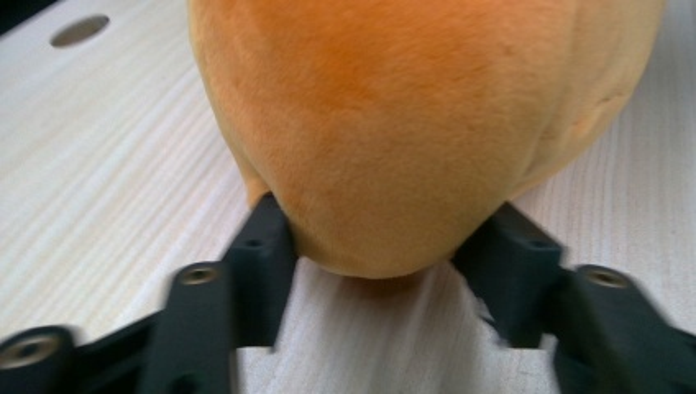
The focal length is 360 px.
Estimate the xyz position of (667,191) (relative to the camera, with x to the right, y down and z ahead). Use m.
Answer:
(0.111, -0.002, 0.123)

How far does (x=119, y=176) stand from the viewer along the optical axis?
0.177 m

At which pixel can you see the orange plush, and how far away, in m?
[411,123], 0.060 m

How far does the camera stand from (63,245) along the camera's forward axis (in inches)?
6.17

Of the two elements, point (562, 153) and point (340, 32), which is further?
point (562, 153)

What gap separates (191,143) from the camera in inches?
7.20

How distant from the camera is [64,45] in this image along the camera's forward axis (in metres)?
0.285

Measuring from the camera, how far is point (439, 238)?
0.075m

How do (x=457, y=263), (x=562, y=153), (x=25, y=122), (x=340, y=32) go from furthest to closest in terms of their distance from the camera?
(x=25, y=122) > (x=457, y=263) > (x=562, y=153) > (x=340, y=32)

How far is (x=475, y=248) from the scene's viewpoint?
0.086 m

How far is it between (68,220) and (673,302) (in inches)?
9.15

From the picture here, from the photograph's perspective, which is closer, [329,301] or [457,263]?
[457,263]

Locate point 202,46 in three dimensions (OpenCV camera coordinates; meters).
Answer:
(-0.029, -0.030, 0.071)

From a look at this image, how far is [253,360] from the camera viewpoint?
112mm

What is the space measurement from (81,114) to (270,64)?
0.219 metres

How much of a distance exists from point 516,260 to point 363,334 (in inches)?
2.35

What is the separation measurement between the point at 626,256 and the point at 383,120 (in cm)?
10.3

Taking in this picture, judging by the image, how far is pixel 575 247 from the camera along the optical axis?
11.7 centimetres
